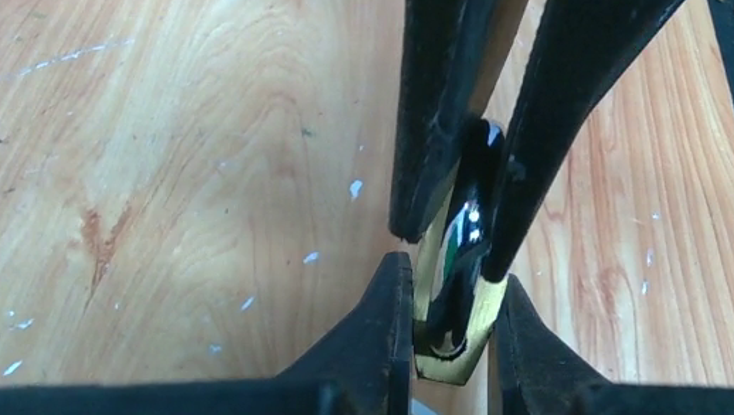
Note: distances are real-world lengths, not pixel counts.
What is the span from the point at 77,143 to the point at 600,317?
0.16 m

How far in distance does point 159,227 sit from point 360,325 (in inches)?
4.03

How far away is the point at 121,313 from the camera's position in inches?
6.60

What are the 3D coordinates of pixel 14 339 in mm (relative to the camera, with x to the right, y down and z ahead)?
(-84, 32, 164)

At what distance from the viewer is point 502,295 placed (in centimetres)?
11.0

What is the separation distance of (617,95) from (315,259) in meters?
0.13

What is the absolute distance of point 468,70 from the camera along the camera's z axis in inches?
2.65

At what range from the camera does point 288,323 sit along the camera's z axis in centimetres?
16.7

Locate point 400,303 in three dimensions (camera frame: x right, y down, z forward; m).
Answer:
(0.006, 0.016, 0.104)

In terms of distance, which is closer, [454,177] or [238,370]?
[454,177]

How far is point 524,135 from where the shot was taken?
6.8 cm

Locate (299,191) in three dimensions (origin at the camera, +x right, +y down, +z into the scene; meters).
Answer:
(-0.019, -0.005, 0.189)

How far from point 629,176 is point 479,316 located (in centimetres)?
11.6

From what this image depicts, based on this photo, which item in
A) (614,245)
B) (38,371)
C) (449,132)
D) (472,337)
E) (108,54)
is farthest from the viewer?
(108,54)

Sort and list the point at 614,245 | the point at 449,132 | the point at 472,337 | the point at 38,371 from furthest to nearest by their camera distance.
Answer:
the point at 614,245 > the point at 38,371 > the point at 472,337 > the point at 449,132

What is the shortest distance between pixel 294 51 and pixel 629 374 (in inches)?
5.95

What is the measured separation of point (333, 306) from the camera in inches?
6.70

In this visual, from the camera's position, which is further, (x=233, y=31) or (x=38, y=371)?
(x=233, y=31)

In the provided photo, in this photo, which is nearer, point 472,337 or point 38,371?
point 472,337

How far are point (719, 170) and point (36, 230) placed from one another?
213 millimetres

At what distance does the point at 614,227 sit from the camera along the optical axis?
18.6cm

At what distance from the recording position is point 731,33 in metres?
0.27

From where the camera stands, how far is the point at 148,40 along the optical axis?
8.56 inches
